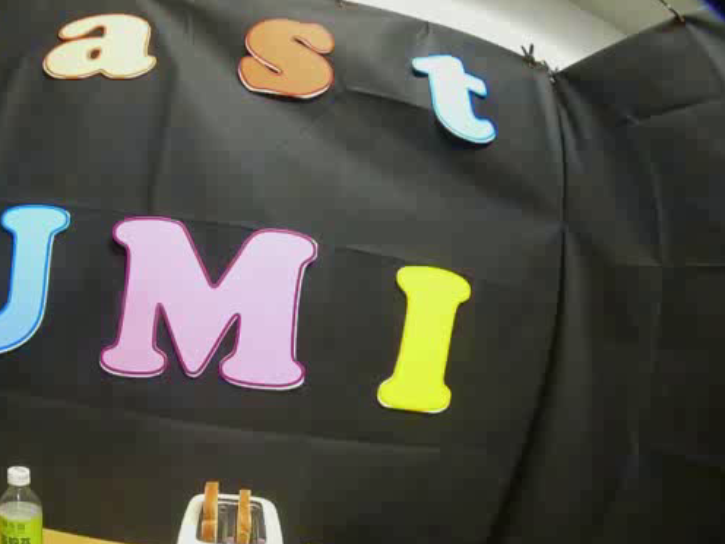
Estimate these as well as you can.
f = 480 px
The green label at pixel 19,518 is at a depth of 15 in.
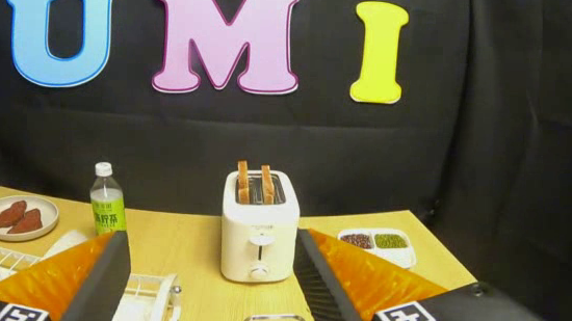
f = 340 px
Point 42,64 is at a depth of 25 in.
